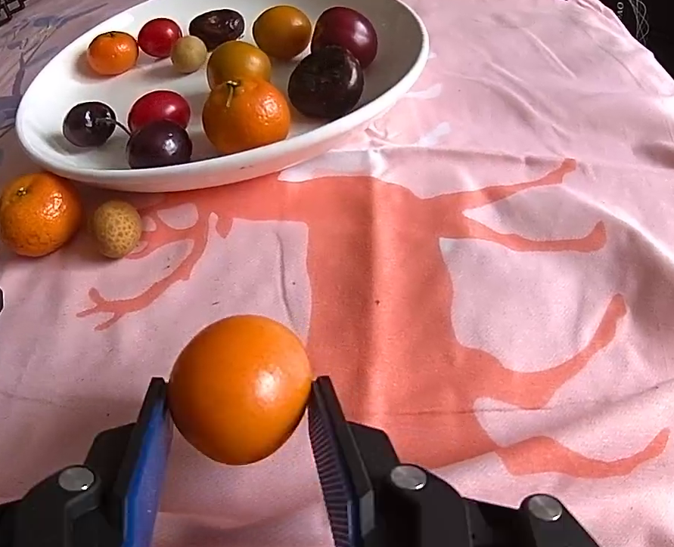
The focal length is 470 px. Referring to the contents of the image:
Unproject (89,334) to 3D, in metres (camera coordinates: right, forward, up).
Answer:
(-0.100, 0.169, -0.025)

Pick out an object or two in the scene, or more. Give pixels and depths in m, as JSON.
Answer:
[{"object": "smooth orange kumquat", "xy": [241, 387], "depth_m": 0.105}, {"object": "white oval plate", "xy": [402, 68], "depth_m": 0.230}, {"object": "mandarin", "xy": [39, 213], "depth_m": 0.178}, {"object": "longan", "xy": [116, 228], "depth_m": 0.181}]

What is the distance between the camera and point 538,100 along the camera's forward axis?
247 mm

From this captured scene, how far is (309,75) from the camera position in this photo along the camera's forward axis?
226mm

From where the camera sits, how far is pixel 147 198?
21.1 centimetres

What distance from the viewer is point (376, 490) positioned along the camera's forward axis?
0.082m

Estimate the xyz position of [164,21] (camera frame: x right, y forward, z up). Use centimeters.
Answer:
(-11.6, 28.2, 18.3)

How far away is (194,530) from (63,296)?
0.121m

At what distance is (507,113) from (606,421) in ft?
0.578

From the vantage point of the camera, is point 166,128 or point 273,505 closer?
point 273,505

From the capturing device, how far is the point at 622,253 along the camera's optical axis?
17.6cm

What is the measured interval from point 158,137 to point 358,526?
0.600 ft

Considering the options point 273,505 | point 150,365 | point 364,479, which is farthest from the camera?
point 150,365

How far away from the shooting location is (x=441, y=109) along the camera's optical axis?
0.244 meters

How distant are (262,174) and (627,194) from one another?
0.180 meters

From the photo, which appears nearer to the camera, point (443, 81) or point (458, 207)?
point (458, 207)

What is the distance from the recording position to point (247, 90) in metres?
0.194

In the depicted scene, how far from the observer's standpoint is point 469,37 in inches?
11.87
